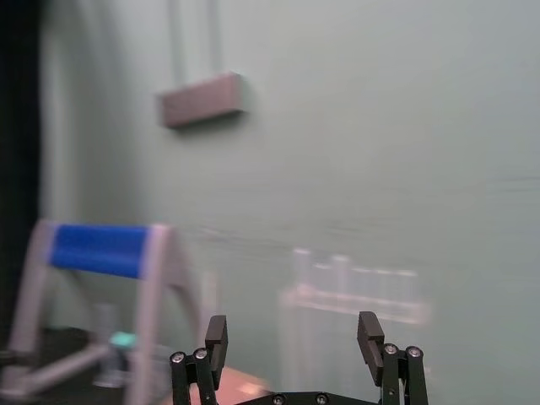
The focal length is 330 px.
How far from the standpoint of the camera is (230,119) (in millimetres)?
823

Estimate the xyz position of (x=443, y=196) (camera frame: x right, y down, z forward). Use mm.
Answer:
(303, -21, 589)

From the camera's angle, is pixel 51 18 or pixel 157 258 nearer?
pixel 157 258

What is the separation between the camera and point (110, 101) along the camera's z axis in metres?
1.069

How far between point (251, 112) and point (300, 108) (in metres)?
0.129

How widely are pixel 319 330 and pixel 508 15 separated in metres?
0.560

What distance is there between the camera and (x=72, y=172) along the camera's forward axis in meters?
1.231

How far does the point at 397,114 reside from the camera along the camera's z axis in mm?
617

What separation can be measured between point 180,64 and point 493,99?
2.400ft

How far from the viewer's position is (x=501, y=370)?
0.562 metres

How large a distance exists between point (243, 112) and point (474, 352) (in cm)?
68.2

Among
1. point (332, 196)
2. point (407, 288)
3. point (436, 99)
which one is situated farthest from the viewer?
point (332, 196)

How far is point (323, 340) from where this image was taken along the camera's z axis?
0.412 metres

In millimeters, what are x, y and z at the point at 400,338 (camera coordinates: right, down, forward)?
(136, 140, 354)

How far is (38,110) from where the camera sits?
1112 mm

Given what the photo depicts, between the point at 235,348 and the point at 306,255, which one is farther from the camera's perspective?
the point at 235,348

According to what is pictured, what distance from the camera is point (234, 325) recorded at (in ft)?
2.876

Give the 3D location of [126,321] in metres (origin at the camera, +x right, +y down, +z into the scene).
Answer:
(-0.500, 0.385, 1.122)

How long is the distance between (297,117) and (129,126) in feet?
1.927

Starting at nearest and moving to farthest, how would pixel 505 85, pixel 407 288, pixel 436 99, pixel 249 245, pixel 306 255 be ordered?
pixel 407 288 → pixel 306 255 → pixel 505 85 → pixel 436 99 → pixel 249 245

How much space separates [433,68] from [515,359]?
0.515m

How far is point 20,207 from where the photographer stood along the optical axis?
2.868 feet

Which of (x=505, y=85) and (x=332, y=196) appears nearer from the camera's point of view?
(x=505, y=85)
